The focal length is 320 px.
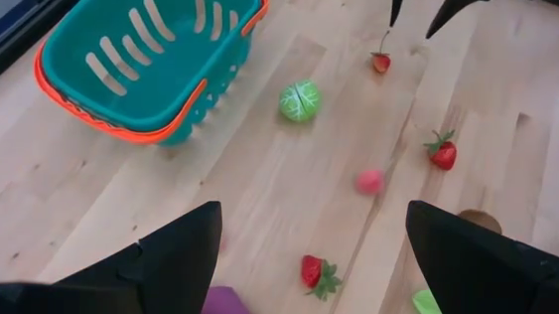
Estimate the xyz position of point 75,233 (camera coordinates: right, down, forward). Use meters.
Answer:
(-0.216, 0.081, 0.344)

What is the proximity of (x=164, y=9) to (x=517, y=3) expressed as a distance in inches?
22.09

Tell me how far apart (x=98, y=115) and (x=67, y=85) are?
0.149 ft

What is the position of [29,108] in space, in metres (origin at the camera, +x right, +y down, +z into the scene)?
(-0.306, -0.059, 0.399)

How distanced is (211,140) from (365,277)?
0.237m

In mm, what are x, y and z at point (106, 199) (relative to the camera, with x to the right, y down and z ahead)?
(-192, 47, 361)

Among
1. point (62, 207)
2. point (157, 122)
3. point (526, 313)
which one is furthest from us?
point (62, 207)

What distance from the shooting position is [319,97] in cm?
38.9

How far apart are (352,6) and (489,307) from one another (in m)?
0.515

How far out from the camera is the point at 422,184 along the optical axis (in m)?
0.386

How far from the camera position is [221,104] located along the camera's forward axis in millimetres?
417

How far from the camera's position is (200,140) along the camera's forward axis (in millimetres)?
395

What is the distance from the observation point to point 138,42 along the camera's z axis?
426mm

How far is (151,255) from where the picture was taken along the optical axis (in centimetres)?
6.8

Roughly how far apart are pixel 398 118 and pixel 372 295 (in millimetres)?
224

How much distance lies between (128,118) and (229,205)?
0.138m

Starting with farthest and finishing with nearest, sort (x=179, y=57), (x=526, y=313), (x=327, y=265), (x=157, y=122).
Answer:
1. (x=179, y=57)
2. (x=327, y=265)
3. (x=157, y=122)
4. (x=526, y=313)

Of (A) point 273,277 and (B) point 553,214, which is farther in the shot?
(B) point 553,214

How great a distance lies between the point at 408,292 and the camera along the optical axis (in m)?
0.336

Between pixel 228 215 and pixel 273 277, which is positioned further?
pixel 228 215

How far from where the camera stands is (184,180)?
37.4 cm

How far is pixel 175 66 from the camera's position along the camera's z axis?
17.21 inches

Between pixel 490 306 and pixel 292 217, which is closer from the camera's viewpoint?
pixel 490 306
